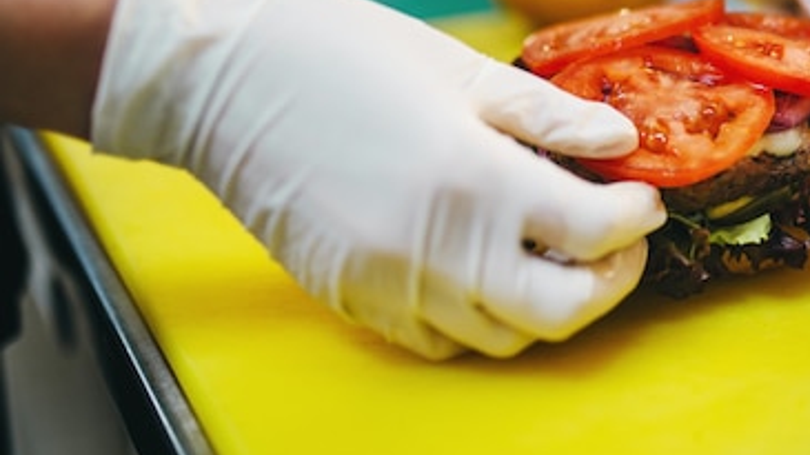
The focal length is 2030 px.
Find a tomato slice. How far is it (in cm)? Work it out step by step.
Position in the image: (673, 112)
Opposite edges: (551, 81), (760, 136)
Size in the image = sqrt((760 - 551)^2 + (136 - 81)^2) = 216 px
True size ≈ 7.7 cm
Depth = focal length * true size / size in the image = 2030 * 7.7 / 216 = 72.4 cm
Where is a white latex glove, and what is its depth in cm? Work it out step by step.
Position in the image: (373, 154)
Opposite edges: (116, 21), (631, 287)
Size in the image = sqrt((631 - 116)^2 + (287 - 21)^2) = 580 px
True size ≈ 19.0 cm
Depth = focal length * true size / size in the image = 2030 * 19.0 / 580 = 66.5 cm
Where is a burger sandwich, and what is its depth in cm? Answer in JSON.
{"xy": [731, 129], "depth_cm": 70.6}
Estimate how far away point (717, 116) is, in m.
0.715
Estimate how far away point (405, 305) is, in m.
0.661
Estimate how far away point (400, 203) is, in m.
0.650
